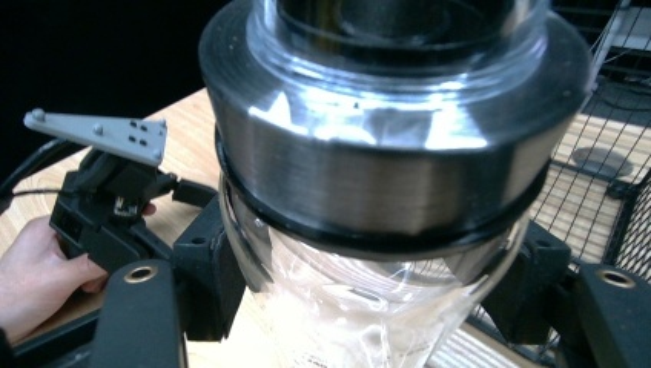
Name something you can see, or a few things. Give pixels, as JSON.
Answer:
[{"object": "lid", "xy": [384, 154]}]

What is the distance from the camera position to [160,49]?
1031mm

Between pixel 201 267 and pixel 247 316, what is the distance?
0.663 ft

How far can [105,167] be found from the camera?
209mm

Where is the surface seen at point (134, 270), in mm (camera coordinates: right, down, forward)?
(-37, 17, 65)

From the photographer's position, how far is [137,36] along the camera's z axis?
966 mm

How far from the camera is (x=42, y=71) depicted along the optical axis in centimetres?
83.6

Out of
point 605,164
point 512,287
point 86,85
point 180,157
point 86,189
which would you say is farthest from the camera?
point 86,85

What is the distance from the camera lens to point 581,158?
13.15 inches

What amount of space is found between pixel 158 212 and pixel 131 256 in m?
0.143

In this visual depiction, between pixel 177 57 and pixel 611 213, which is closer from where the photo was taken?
pixel 611 213

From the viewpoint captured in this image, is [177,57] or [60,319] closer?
[60,319]

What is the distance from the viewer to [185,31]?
1066 mm

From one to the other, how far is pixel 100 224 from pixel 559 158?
1.344 feet

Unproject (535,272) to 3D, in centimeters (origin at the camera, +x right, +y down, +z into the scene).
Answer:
(4.4, 1.9, 7.0)

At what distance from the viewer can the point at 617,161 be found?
1.070 ft

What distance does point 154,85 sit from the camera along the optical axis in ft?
3.485

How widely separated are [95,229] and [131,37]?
96.0 cm
